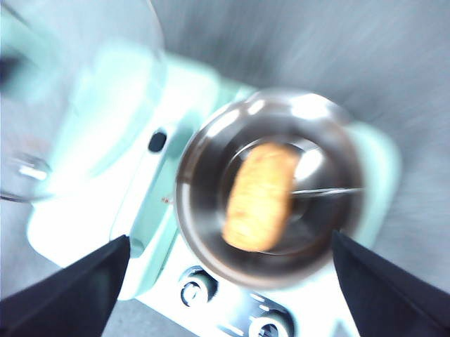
Next: overall length of the potato. Give it in centimeters. Answer: 9.0
For a two-finger grasp, how wide is the potato, in centimeters? Answer: 5.2
Compute the depth of the potato in camera coordinates. Give it in centimeters. Answer: 25.4
